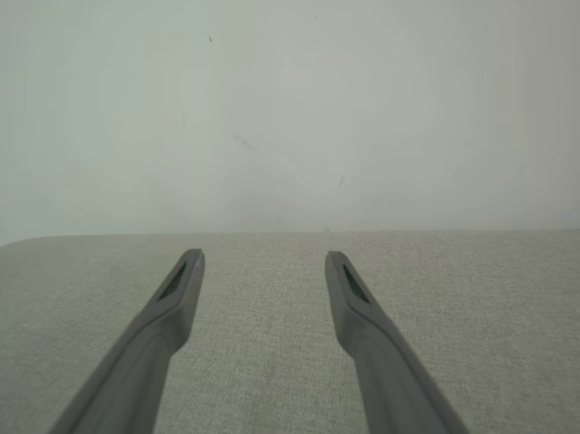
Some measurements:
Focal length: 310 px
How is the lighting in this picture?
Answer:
The lighting is dim and even, with a slightly hazy look and no harsh shadows.
what depth is pixel (559,45) at
Answer:
Maybe 371 mm.
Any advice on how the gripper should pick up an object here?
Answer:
Nothing is there to pick up.
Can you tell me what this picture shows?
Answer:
Two grey gripper fingers reach over an empty, greyish-beige textured surface with a pale, lightly marked wall behind it.
